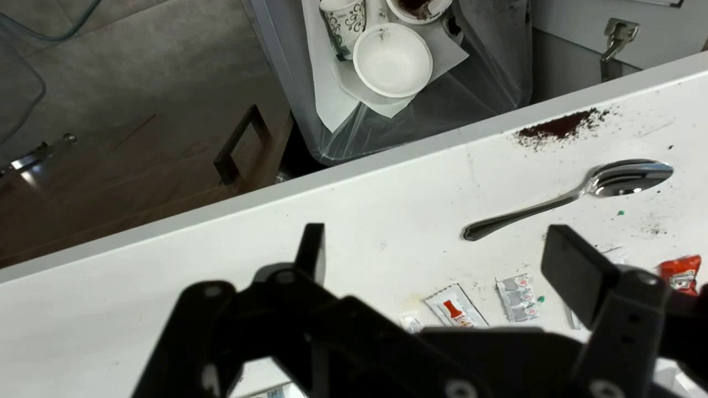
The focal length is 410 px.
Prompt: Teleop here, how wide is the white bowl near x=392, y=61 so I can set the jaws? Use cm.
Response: approx. 15.4 centimeters

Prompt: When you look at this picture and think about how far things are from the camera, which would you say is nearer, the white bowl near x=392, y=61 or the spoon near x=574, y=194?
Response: the spoon

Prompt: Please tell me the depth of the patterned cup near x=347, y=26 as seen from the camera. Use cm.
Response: approx. 78.2 centimeters

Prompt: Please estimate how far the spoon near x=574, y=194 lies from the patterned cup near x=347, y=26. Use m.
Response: approx. 0.559 meters

